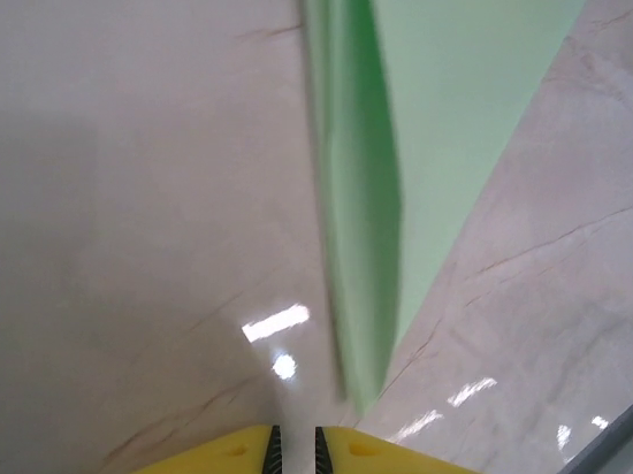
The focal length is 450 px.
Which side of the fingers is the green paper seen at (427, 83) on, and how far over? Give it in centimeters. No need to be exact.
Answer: Best guess: 3 cm to the right.
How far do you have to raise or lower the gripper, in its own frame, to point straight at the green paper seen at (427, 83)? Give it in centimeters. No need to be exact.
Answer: Move the gripper 7 cm up.
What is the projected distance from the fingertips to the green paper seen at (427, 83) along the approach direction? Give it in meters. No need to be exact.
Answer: Close to 0.04 m.
